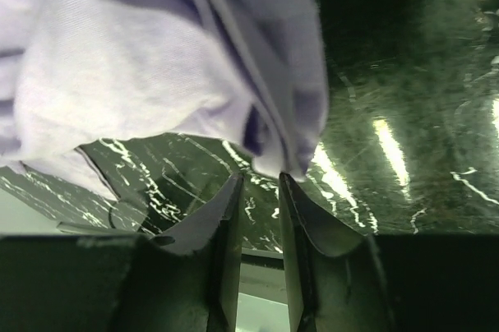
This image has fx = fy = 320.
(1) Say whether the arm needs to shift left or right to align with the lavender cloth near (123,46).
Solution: left
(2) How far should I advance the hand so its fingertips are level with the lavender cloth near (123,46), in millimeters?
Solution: 34 millimeters
